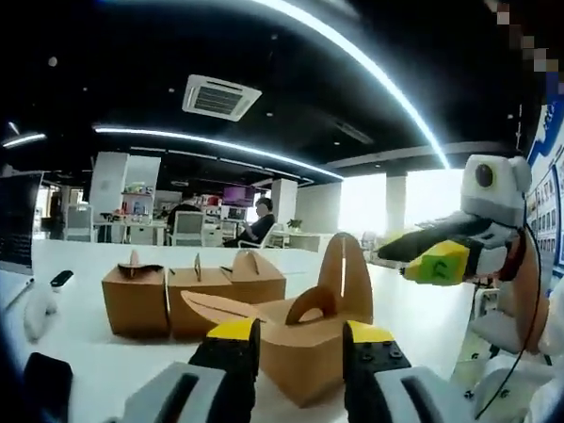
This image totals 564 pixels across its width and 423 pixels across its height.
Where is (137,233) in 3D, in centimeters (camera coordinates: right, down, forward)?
(-224.6, 26.8, 248.0)

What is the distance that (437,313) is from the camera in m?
0.300

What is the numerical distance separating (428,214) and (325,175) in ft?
9.750

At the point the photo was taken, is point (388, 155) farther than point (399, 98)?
Yes

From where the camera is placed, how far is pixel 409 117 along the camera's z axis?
2425mm

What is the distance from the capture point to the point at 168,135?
3.320 meters

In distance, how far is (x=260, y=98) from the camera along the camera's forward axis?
8.480 ft

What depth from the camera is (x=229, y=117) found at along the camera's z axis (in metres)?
2.694

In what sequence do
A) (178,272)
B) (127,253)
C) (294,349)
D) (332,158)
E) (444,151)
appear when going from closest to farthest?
(294,349) → (178,272) → (127,253) → (444,151) → (332,158)

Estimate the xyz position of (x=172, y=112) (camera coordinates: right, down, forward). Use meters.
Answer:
(-1.873, -1.724, 2.719)

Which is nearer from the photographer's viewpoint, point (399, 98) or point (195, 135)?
point (399, 98)

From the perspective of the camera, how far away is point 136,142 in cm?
379.6

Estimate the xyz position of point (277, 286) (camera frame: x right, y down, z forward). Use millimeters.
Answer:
(-9, 124, 313)

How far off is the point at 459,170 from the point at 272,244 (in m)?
4.601

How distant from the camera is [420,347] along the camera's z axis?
19.5cm

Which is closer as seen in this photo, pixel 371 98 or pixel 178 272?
pixel 178 272

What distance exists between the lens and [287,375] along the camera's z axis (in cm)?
13.6

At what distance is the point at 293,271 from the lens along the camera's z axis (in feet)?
2.311

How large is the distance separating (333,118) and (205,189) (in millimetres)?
4673

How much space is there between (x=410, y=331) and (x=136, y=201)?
13.796 ft

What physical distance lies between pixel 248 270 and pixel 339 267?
0.165m

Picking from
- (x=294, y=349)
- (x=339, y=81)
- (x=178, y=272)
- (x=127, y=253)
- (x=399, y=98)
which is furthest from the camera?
(x=339, y=81)

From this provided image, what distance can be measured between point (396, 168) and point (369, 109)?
221.9 centimetres
